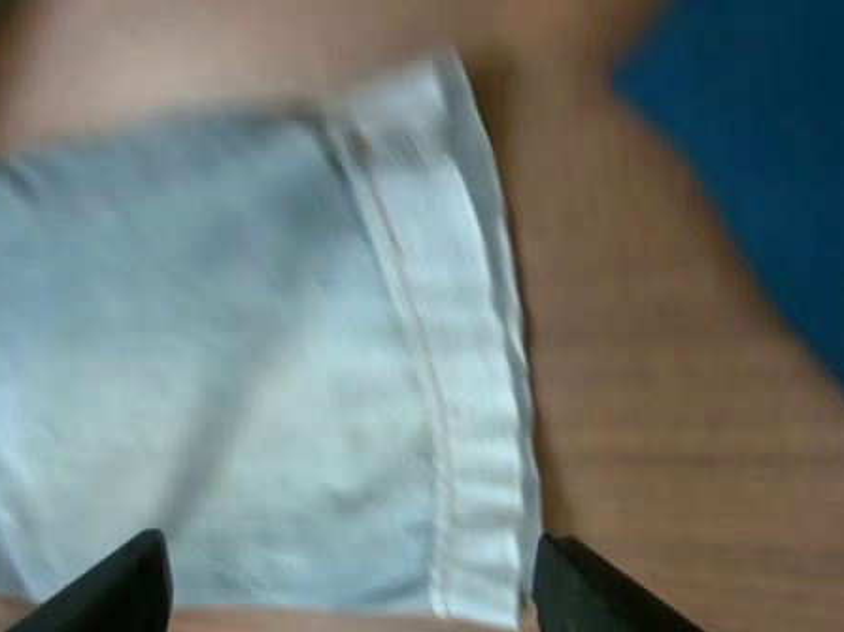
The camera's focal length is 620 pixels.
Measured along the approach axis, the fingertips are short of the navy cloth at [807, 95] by 7.6cm.
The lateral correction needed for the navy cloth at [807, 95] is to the right.
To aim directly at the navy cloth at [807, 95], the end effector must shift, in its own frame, up.
